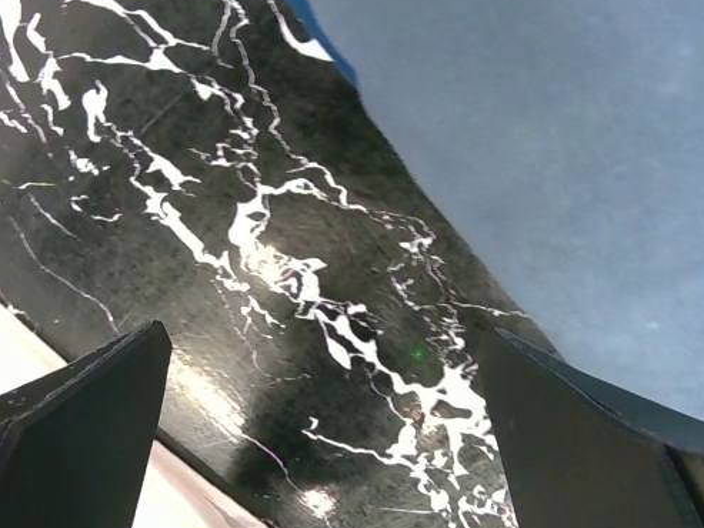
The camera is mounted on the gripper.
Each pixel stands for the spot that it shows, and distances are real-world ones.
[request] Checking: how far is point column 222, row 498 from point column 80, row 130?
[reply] 191 mm.
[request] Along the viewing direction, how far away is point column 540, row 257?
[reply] 181 mm.
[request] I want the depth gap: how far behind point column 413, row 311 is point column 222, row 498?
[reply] 50 mm.
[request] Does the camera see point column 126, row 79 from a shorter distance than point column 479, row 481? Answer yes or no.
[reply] Yes.
